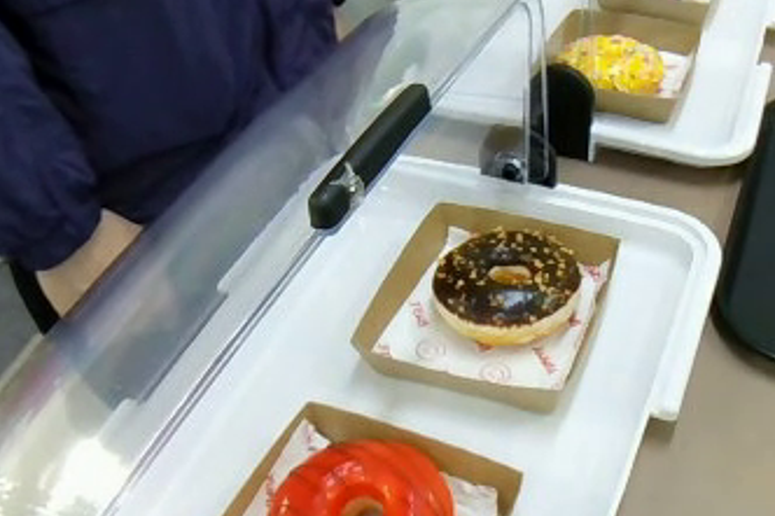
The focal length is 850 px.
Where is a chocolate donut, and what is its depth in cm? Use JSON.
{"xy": [510, 283], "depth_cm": 53.7}
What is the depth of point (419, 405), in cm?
50.2
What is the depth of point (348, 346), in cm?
53.5
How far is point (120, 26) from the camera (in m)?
0.546
